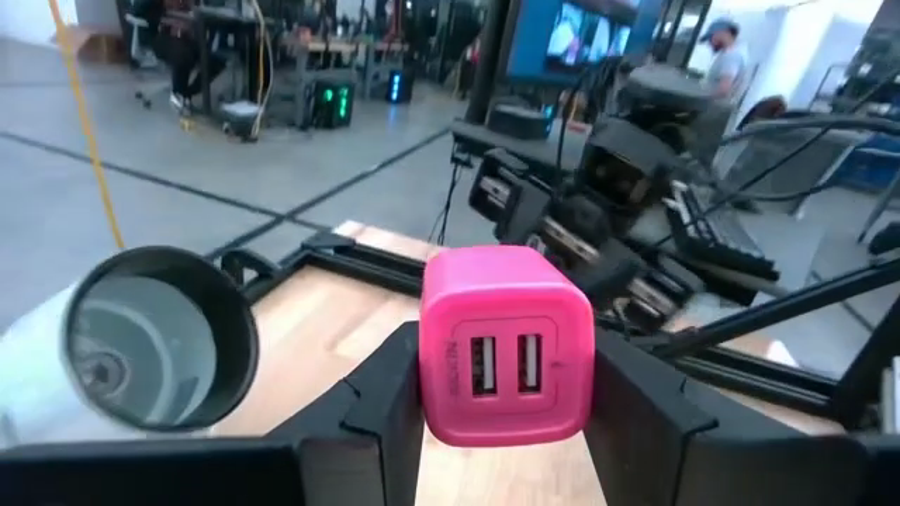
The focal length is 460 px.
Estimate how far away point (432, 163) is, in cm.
415.8
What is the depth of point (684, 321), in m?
0.694
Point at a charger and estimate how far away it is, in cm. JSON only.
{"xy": [502, 361], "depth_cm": 8.5}
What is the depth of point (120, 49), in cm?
515.8
